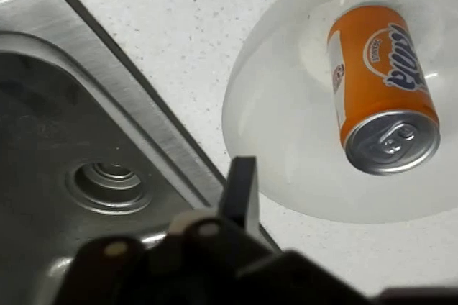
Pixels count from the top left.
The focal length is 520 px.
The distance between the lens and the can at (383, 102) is 11.2 in.
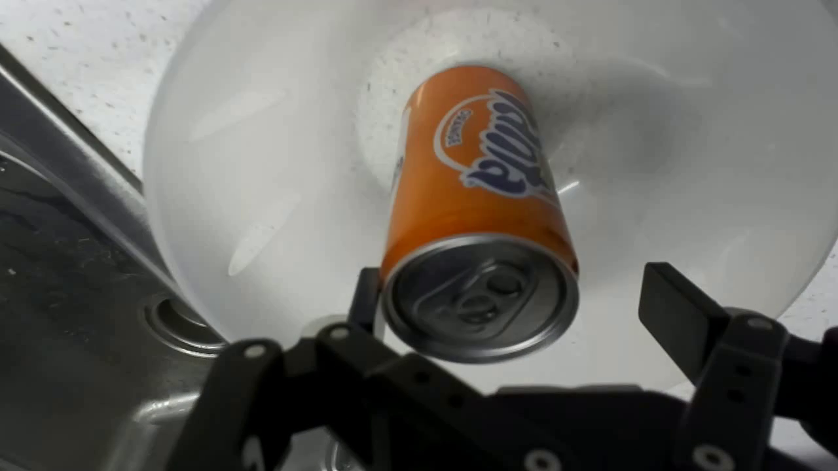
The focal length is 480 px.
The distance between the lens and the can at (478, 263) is 4.9 in.
